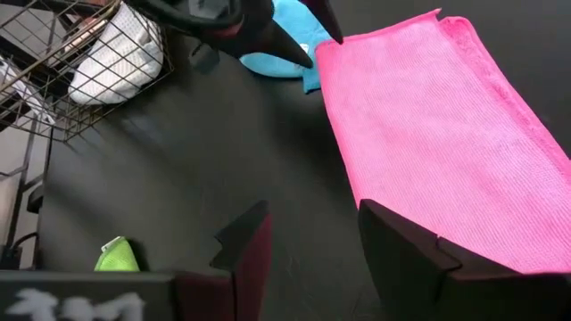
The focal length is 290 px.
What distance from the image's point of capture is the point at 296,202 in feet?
0.897

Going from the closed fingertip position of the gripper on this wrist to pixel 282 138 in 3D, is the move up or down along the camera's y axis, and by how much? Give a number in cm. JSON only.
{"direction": "up", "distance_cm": 4.4}

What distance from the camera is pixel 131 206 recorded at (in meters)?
0.356

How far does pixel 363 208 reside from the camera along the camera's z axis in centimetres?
10.1

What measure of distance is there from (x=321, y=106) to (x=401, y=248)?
251 mm

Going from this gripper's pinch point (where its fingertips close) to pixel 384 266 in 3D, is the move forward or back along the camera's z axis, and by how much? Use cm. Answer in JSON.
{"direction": "back", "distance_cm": 2.6}

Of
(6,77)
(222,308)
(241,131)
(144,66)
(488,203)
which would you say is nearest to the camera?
(222,308)

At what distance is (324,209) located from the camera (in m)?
0.260

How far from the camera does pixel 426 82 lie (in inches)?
10.81

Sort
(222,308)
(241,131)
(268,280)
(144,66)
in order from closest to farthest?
(222,308) < (268,280) < (241,131) < (144,66)

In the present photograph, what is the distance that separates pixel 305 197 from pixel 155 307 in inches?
9.42

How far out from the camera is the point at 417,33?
29.7 centimetres

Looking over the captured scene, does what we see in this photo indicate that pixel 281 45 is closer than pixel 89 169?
Yes

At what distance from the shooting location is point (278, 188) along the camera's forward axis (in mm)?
288

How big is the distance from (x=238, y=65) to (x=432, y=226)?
30.8cm

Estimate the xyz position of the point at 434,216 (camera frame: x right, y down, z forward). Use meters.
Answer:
(0.115, 0.042, 0.223)

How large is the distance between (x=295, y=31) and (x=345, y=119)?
14.9 cm

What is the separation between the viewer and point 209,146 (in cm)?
34.9

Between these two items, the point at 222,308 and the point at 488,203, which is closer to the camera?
the point at 222,308

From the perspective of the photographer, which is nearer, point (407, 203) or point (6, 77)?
point (407, 203)

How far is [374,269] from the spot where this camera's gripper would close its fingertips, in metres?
0.029

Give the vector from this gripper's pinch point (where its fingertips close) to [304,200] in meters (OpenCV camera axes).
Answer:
(0.006, 0.017, 0.162)

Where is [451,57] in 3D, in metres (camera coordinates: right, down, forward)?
(0.158, -0.101, 0.275)

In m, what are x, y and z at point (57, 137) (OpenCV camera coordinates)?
(-0.400, -0.043, 0.497)

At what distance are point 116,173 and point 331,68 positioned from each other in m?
0.318

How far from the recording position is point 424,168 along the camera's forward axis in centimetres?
24.2
